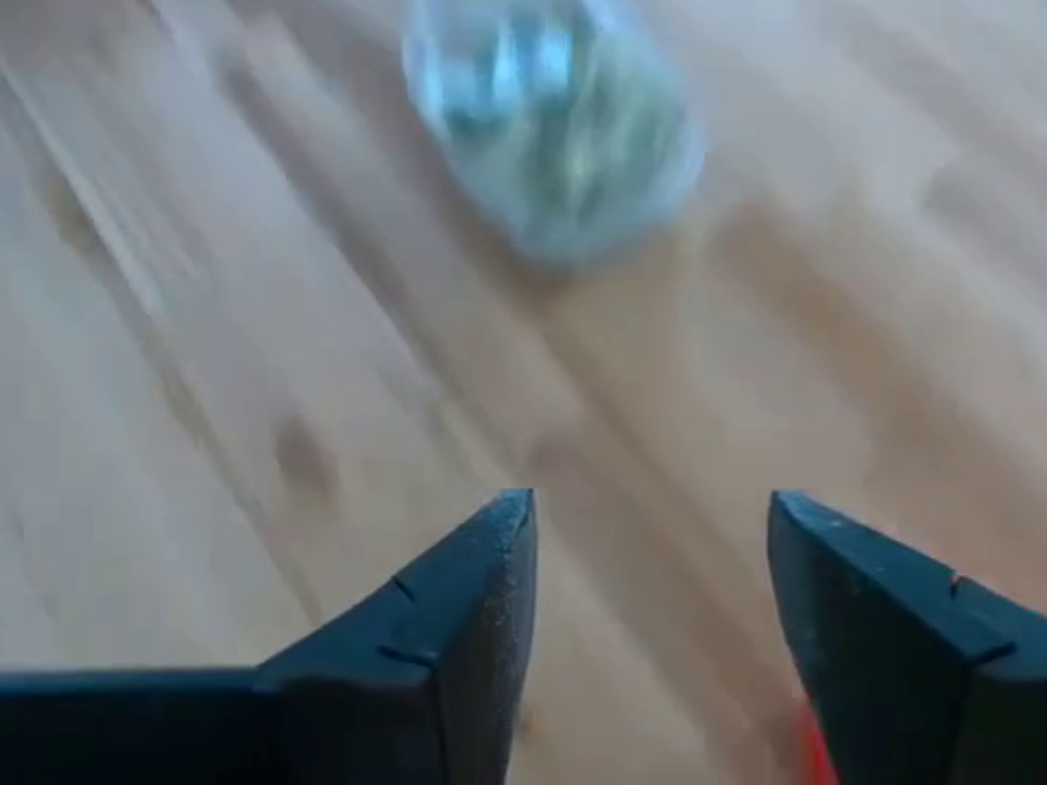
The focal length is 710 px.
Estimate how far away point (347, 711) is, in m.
0.044
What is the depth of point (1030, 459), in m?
0.265
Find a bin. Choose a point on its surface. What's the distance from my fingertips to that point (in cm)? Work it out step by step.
Where the fingertips would meet: at (657, 515), depth: about 10.9 cm
Bin: at (550, 110), depth: about 29.9 cm
Forward = object depth - fingertip depth = 29.9 - 10.9 = 19.0 cm
Right of the fingertips: about -2.7 cm
Down from the fingertips: about -13.9 cm
Distance = sqrt(forward^2 + right^2 + down^2) = sqrt(19.0^2 + (-2.7)^2 + (-13.9)^2) = 23.7 cm
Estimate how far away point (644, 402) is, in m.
0.281
